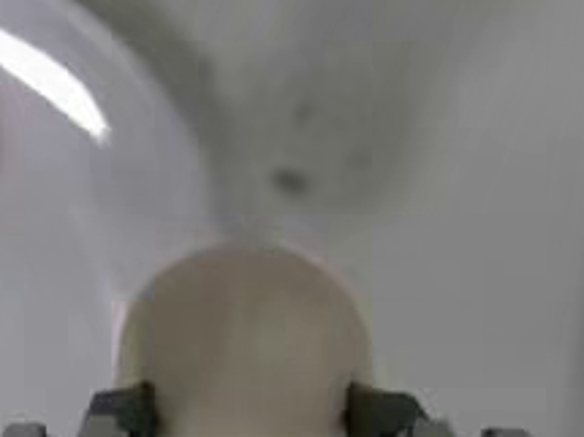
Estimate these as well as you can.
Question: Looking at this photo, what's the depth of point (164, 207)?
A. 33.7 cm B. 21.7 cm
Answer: A

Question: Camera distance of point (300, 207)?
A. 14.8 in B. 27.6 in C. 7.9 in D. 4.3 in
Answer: A

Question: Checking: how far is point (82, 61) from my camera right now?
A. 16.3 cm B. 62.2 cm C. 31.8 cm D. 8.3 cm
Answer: C

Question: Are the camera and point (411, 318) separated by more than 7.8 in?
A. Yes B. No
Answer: A

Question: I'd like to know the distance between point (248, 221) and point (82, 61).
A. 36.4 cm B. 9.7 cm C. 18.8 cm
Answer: B

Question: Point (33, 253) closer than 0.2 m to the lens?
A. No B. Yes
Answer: A

